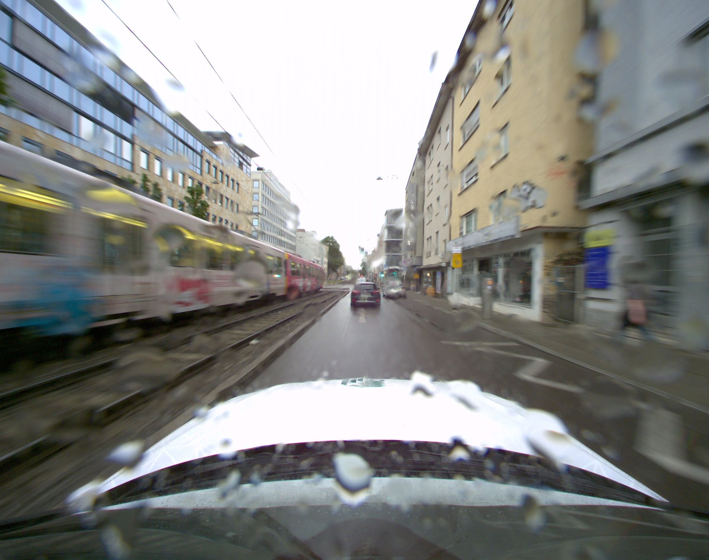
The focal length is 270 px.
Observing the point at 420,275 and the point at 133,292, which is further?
the point at 420,275

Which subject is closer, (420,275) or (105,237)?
(105,237)

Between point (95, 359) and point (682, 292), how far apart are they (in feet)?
37.0

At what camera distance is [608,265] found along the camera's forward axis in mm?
6652

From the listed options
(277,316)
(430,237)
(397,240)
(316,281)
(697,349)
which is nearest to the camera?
(697,349)

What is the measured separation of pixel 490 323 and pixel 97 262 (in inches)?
408

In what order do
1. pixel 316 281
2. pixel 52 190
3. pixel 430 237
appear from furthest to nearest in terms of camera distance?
pixel 316 281 → pixel 430 237 → pixel 52 190

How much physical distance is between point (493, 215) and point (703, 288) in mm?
8664

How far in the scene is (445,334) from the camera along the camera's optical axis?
7.86 metres

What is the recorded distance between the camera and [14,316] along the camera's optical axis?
13.3 feet

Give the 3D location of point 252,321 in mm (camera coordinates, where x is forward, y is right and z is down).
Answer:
(9964, -4027, 1588)

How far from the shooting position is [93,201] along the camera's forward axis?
519cm

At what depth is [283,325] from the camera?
361 inches

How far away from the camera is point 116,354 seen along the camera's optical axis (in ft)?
17.5

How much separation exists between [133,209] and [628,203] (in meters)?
11.5

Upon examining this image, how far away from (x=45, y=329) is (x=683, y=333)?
1182cm

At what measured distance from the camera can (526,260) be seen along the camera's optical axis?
12538 millimetres

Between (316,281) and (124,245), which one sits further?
(316,281)

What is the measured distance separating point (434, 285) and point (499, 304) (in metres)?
12.5

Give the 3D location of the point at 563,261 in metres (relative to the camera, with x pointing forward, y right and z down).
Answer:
(9.13, 7.02, -0.57)

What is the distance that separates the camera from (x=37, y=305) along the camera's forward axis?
4327mm

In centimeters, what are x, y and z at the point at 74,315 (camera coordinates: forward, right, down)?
(488, -525, 67)

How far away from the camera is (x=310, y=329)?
8.39 m
